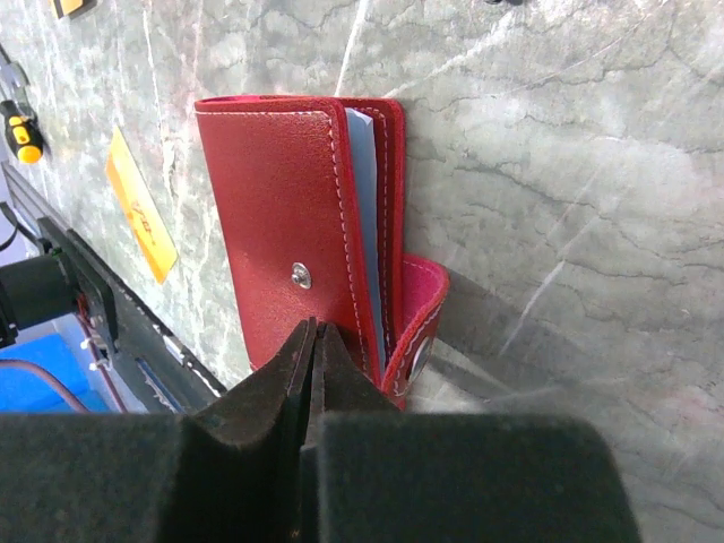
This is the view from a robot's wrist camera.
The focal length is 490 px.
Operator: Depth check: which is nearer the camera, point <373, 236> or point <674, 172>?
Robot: Point <674, 172>, it seems.
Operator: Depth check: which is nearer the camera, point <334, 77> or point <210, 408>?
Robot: Point <210, 408>, it seems.
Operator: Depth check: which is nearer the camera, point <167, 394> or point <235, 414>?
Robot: Point <235, 414>, it seems.
